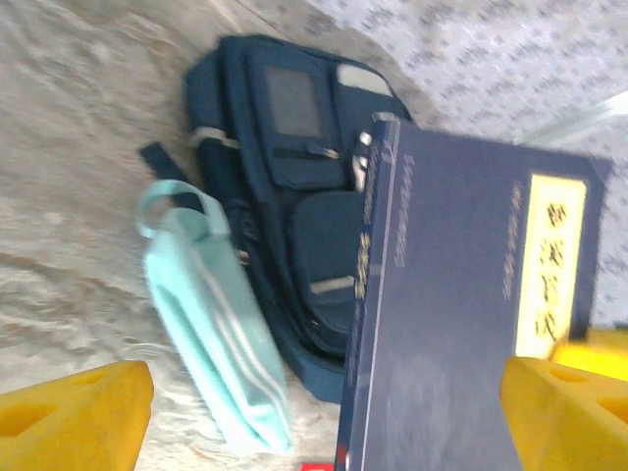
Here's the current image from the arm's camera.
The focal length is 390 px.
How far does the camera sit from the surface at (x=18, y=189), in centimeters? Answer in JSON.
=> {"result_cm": 28.7}
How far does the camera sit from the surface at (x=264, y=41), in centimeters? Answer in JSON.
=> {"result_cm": 44.7}
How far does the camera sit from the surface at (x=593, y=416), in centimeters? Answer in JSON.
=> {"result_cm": 6.3}
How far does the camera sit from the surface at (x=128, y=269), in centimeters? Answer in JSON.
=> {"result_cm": 32.8}
